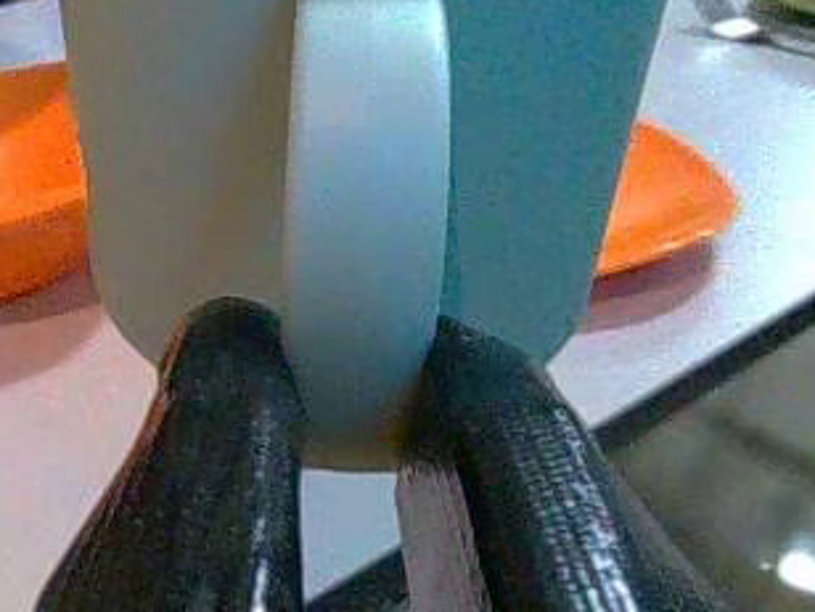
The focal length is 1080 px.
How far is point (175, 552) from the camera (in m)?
0.064
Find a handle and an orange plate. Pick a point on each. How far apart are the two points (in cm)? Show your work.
Handle: pixel (369, 59), depth ≈ 8.7 cm
Orange plate: pixel (676, 200), depth ≈ 43.0 cm
Offset in the image plane ≈ 15.7 cm
Depth offset = 43.0 - 8.7 = 34.3 cm
Straight-line distance = sqrt(offset in the image plane^2 + depth offset^2) = sqrt(15.7^2 + 34.3^2) = 37.7 cm
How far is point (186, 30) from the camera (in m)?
0.111
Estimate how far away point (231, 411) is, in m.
0.078
